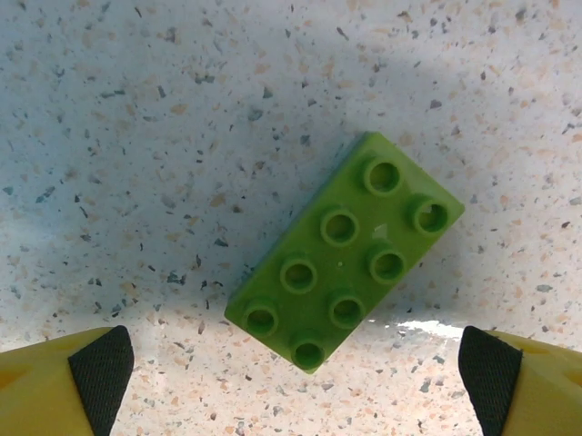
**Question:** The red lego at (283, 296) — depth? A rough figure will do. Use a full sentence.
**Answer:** There isn't a red lego in this view.

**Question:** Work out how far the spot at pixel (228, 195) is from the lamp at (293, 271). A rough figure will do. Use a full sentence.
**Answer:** I can't find the lamp in this picture.

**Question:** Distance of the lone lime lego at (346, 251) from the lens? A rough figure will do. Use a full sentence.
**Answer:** The depth at the lone lime lego at (346, 251) is 9 cm.

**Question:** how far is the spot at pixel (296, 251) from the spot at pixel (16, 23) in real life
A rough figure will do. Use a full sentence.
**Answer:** The spot at pixel (296, 251) lies at a distance from the spot at pixel (16, 23) of about 9 cm.

